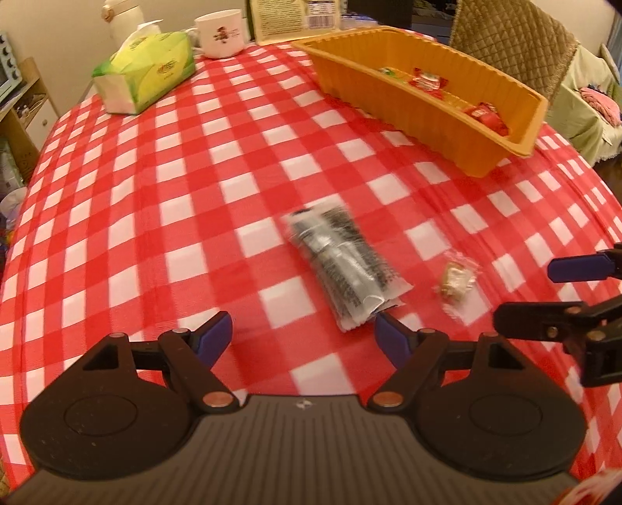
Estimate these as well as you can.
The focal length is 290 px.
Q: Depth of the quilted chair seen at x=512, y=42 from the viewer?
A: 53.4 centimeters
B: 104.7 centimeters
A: A: 53.4 centimeters
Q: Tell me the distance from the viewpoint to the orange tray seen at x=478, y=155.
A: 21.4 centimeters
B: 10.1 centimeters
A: A: 21.4 centimeters
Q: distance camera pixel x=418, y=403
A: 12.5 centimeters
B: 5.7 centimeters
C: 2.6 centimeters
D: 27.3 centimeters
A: B: 5.7 centimeters
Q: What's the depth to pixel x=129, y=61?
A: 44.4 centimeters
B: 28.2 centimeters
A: B: 28.2 centimeters
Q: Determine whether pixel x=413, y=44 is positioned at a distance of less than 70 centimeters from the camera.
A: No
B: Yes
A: B: Yes
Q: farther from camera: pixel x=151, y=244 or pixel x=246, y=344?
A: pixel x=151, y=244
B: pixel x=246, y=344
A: A: pixel x=151, y=244
